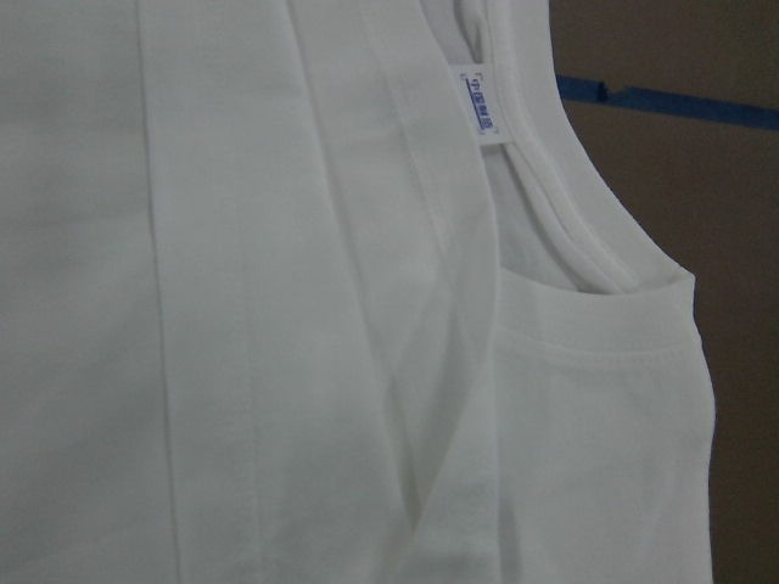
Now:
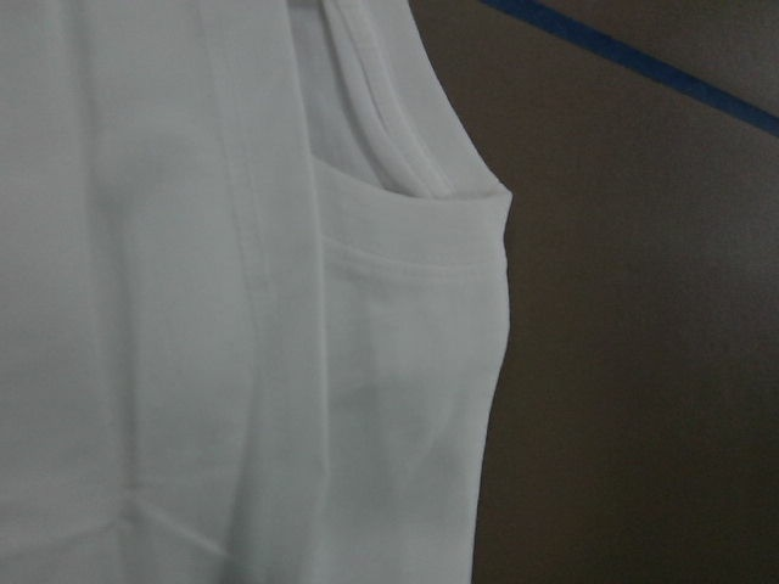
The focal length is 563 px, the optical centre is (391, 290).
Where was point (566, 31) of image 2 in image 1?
[717, 113]
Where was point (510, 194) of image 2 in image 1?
[693, 276]
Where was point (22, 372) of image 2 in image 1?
[338, 480]
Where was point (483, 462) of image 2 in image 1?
[710, 531]
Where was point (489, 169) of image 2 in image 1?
[668, 255]
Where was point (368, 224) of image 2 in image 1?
[571, 324]
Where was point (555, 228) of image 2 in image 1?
[740, 297]
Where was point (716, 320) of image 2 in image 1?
out of view
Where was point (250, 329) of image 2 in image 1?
[491, 428]
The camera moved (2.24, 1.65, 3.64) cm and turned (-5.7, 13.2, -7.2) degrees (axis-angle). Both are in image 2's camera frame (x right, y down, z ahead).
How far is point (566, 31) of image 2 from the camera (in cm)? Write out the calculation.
In image 1: (717, 113)
Lens distortion: small
Without the rotation = (717, 113) rotated by (5.7, -13.2, 7.2) degrees = (590, 103)
Disparity in y = 103 - 31 = 72 px
Pixels from centre = 103 - 290 = -187 px
Depth = (focal length * move down - pixels from centre * move ahead) / disparity = (563 * 1.65 - (-187) * 3.64) / 72 = (928.95 - (-680.68)) / 72 = 1609.63 / 72 = 22.4 cm
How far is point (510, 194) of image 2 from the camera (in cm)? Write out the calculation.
In image 1: (693, 276)
Lens distortion: small
Without the rotation = (693, 276) rotated by (5.7, -13.2, 7.2) degrees = (546, 250)
Disparity in y = 250 - 194 = 56 px
Pixels from centre = 250 - 290 = -40 px
Depth = (focal length * move down - pixels from centre * move ahead) / disparity = (563 * 1.65 - (-40) * 3.64) / 56 = (928.95 - (-145.6)) / 56 = 1074.55 / 56 = 19.2 cm
